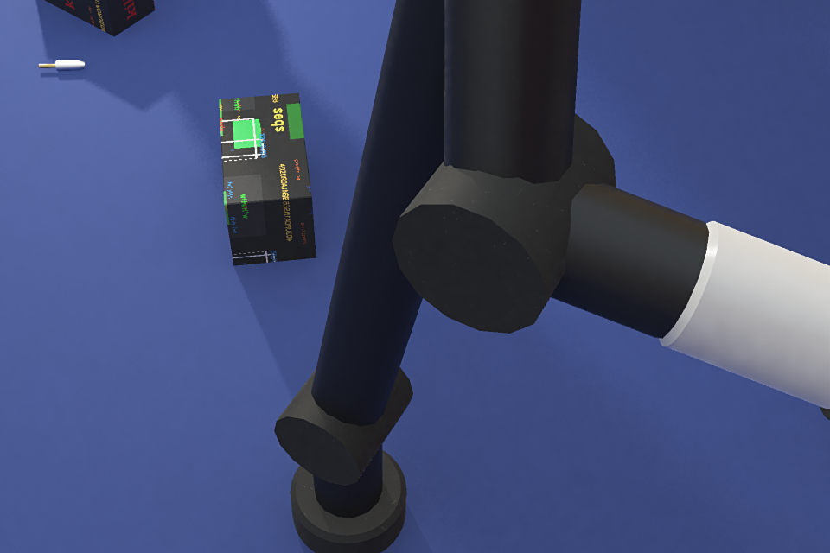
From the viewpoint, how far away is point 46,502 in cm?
77.0

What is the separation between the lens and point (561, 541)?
2.490ft

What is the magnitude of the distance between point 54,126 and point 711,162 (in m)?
0.63

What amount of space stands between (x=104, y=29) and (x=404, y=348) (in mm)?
693

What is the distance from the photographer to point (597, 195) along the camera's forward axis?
38.9cm

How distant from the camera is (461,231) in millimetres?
373

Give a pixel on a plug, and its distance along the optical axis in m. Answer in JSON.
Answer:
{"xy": [65, 66], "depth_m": 1.084}

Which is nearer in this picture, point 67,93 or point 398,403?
point 398,403

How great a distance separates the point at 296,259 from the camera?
3.043ft

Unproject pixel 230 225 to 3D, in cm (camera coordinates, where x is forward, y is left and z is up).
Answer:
(88.5, 15.1, 4.1)

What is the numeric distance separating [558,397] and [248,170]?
313 mm

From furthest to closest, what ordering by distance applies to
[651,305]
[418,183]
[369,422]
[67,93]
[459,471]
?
1. [67,93]
2. [459,471]
3. [369,422]
4. [418,183]
5. [651,305]

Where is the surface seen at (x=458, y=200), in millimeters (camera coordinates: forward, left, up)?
(367, -15, 26)

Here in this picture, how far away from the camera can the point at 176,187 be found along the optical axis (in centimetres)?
98.4

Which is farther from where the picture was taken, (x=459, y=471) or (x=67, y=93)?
(x=67, y=93)

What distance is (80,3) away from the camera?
1128mm

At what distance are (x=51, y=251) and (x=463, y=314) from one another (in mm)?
621

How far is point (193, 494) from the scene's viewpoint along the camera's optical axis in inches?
30.59
